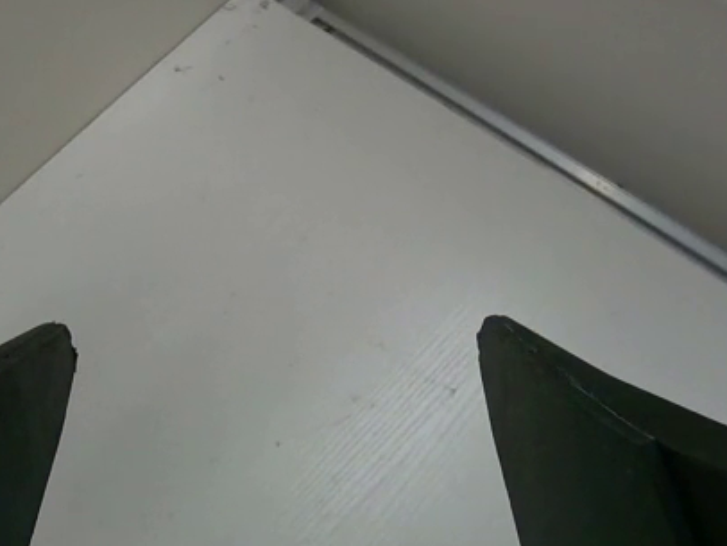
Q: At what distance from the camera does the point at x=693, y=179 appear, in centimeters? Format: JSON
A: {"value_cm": 53.5}
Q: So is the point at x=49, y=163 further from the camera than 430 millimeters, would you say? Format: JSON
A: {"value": true}
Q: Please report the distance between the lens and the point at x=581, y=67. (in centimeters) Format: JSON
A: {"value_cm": 52.5}
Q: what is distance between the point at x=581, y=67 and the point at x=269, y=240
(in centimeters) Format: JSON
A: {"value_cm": 26.4}
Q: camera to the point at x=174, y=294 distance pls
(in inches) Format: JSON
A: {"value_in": 21.1}
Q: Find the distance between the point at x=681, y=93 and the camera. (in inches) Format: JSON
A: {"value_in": 18.9}
